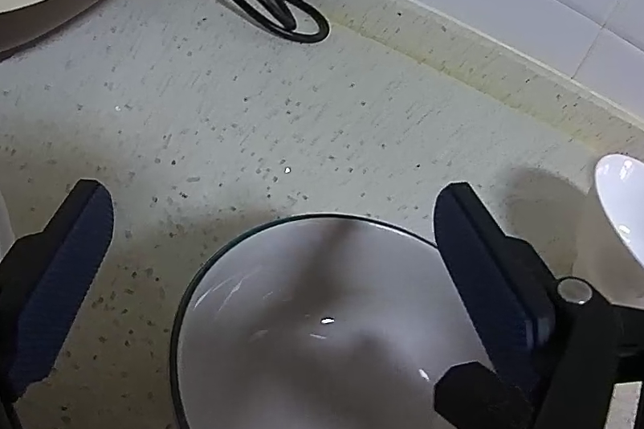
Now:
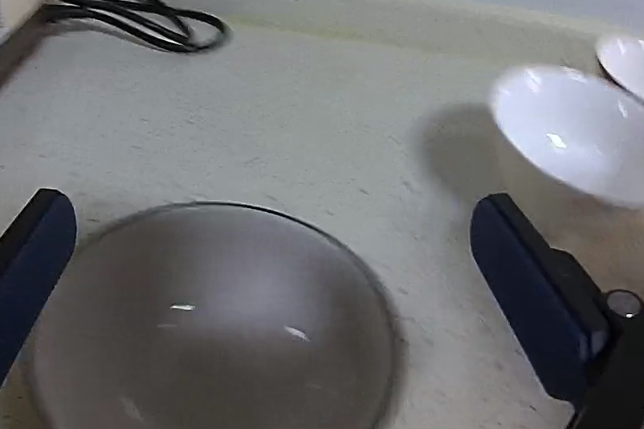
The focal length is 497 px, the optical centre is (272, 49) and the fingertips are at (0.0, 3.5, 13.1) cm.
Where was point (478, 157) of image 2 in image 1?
[554, 221]
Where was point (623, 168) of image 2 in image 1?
out of view
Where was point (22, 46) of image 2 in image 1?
out of view
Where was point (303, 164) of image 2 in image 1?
[399, 187]
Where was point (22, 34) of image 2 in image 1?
out of view
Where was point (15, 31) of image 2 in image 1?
out of view
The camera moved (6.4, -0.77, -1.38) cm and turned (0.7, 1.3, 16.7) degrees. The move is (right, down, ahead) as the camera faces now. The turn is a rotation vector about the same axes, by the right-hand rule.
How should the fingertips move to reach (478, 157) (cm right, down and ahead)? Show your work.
Match in image 1: (554, 221)
Lens distortion: too large to triangulate
Depth by eye ≈ 27.9 cm
Right of the camera ≈ 12.6 cm
Down from the camera ≈ 6.6 cm
Offset = (right, down, depth) - fingertips = (12.6, 6.6, 27.9) - (0.0, 3.5, 13.1) = (12.6, 3.1, 14.8) cm
Would closing now pinch that exact spot? no
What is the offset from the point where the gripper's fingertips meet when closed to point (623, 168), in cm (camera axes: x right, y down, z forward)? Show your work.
Match in image 1: out of view, so can't triangulate
Depth by eye ≈ 22.3 cm
Right of the camera ≈ 19.8 cm
Down from the camera ≈ 6.7 cm
Offset = (right, down, depth) - fingertips = (19.8, 6.7, 22.3) - (0.0, 3.5, 13.1) = (19.8, 3.2, 9.2) cm
Would closing now pinch that exact spot? no
